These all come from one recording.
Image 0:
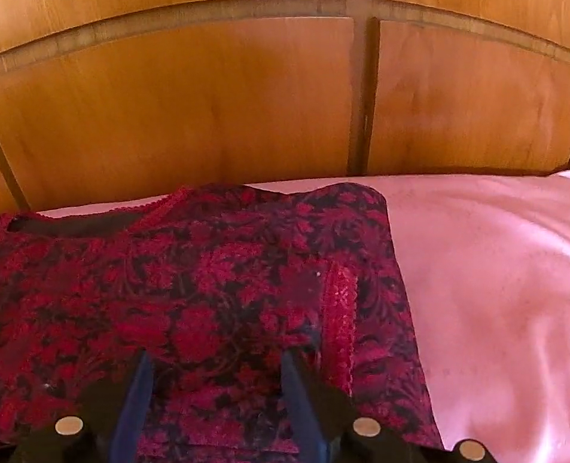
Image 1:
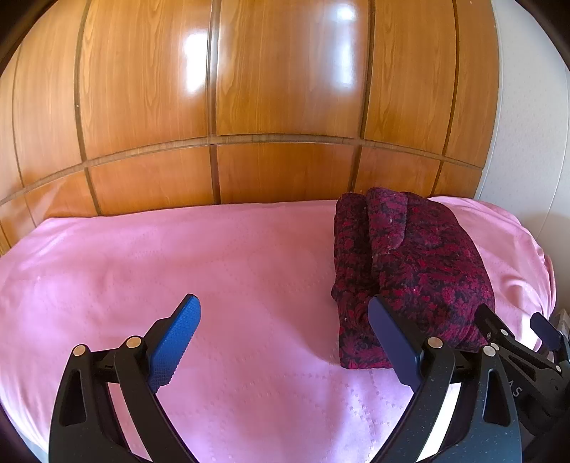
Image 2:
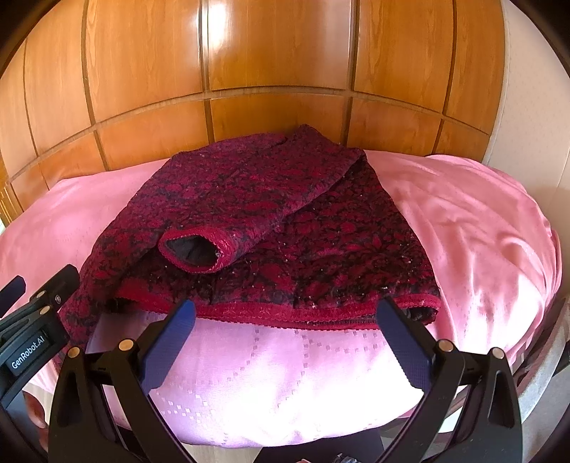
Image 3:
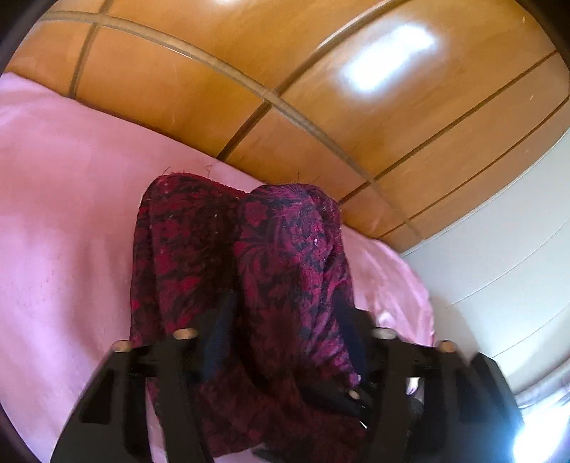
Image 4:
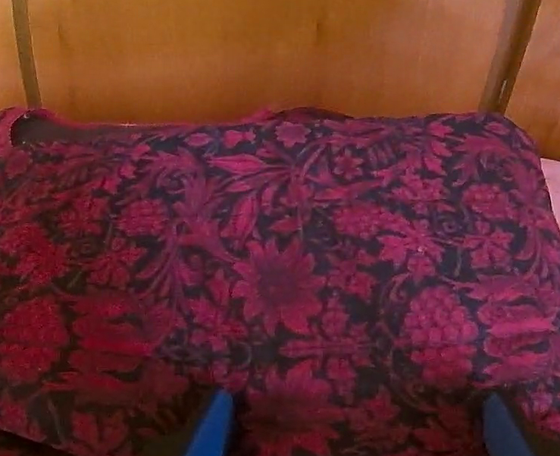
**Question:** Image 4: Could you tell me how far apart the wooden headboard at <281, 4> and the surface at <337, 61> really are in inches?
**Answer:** The distance separating the wooden headboard at <281, 4> and the surface at <337, 61> is roughly 2.5 inches.

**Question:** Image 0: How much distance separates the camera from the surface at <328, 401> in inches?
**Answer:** By my estimate, the surface at <328, 401> is 3.5 inches from the camera.

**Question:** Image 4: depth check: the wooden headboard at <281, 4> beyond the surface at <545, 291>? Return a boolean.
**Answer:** True

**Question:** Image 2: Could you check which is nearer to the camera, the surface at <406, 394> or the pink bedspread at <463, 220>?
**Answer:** Of the surface at <406, 394> and the pink bedspread at <463, 220>, the lower depth value goes to the surface at <406, 394>.

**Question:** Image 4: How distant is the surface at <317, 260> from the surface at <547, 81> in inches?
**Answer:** In the real scene, the surface at <547, 81> and the surface at <317, 260> are separated by 12.4 inches, point to point.

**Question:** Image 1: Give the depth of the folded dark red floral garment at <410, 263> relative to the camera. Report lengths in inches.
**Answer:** By my estimate, the folded dark red floral garment at <410, 263> is 6.4 inches from the camera.

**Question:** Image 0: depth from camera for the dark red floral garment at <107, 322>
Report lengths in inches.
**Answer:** The camera is separated from the dark red floral garment at <107, 322> by 5.8 inches.

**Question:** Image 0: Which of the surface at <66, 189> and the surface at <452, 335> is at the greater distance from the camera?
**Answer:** When the surface at <66, 189> and the surface at <452, 335> are compared by camera distance, the farther is the surface at <66, 189>.

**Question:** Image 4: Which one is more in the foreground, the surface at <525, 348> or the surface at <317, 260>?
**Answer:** The nearer to the camera, of the surface at <525, 348> and the surface at <317, 260>, is the surface at <525, 348>.

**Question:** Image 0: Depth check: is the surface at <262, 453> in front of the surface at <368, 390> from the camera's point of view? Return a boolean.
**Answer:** True

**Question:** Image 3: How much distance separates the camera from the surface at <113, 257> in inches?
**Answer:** Looking through the camera, the surface at <113, 257> is about 7.0 inches away.

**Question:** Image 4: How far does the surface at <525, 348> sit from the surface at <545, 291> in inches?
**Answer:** The surface at <545, 291> and the surface at <525, 348> sit about 0.9 inches from each other.

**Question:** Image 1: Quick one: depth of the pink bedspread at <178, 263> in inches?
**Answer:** Measured from the camera, the pink bedspread at <178, 263> is 13.1 inches away.

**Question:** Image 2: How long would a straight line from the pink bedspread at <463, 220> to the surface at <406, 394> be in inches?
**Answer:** The vector from the pink bedspread at <463, 220> to the surface at <406, 394> has a length of 13.3 inches.

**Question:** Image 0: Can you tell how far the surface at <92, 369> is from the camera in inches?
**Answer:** The picture puts the surface at <92, 369> at a depth of 5.1 inches.

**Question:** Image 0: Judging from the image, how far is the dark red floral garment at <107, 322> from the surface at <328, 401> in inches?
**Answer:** From the dark red floral garment at <107, 322> to the surface at <328, 401> it is 4.3 inches.

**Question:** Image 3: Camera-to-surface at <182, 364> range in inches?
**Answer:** By my estimate, the surface at <182, 364> is 2.4 inches from the camera.

